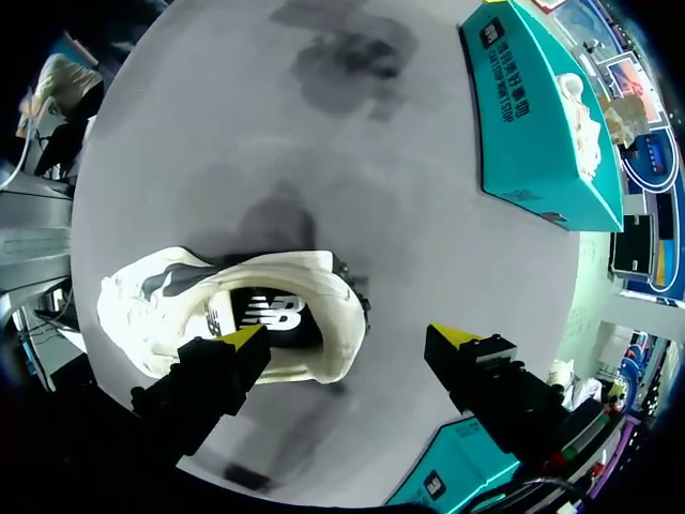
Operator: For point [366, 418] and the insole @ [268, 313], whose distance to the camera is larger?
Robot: Point [366, 418]
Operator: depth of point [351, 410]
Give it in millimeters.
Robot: 229 millimeters
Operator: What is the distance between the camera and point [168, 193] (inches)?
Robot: 7.2 inches
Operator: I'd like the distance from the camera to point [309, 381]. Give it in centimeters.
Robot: 21.9 centimeters
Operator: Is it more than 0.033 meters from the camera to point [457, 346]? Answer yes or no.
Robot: Yes
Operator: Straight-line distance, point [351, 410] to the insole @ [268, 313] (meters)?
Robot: 0.176 meters
